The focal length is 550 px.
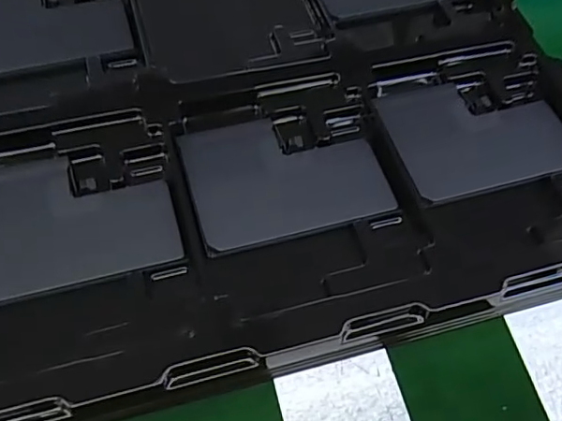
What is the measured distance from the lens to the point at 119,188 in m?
0.26

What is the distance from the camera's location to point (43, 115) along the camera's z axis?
0.28 metres

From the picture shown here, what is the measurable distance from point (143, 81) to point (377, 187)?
0.13 meters

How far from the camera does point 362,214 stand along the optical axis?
0.835ft

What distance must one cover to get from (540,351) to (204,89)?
0.20 m

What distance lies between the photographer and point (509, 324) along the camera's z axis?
24.6 cm

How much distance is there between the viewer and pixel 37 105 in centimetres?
28.0

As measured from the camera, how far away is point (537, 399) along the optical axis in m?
0.23

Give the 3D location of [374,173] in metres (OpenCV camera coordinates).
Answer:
(0.044, -0.017, 0.265)

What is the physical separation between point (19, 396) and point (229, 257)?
0.10 m

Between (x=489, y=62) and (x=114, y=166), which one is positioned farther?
(x=489, y=62)

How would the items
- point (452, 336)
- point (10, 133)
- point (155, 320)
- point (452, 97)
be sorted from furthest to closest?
point (452, 97), point (10, 133), point (452, 336), point (155, 320)

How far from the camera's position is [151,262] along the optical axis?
0.23m

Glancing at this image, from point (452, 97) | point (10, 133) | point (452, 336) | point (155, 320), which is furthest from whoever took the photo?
point (452, 97)

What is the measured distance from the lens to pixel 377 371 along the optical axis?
232 mm

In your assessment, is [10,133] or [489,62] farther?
[489,62]

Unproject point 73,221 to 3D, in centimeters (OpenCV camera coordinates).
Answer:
(-9.4, 0.5, 24.6)

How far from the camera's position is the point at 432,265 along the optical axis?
0.757 feet

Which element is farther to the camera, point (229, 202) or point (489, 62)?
point (489, 62)

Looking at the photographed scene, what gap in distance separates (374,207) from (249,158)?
0.211ft

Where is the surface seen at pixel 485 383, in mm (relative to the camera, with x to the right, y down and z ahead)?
(88, 75, 230)

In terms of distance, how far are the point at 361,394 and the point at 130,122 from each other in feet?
0.55
